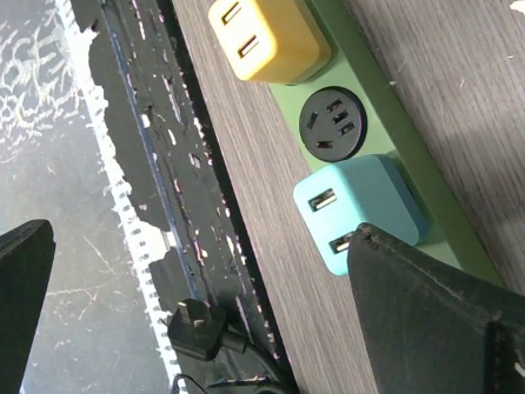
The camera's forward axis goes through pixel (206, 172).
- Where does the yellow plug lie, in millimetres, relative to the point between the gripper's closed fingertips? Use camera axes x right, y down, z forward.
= (32, -69, 60)
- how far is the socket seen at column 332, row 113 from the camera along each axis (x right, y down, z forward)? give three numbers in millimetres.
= (60, -28, 241)
